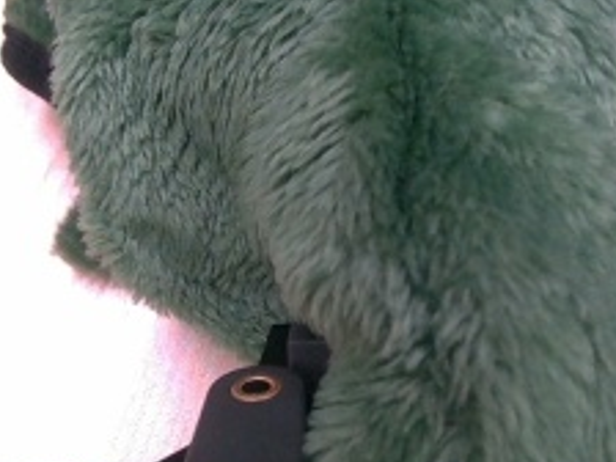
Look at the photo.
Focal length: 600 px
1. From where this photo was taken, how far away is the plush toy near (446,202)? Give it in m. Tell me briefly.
Its depth is about 0.071 m.
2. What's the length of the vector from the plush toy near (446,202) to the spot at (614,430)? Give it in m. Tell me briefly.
Around 0.032 m.
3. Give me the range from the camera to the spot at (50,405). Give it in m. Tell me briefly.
Looks like 0.126 m.
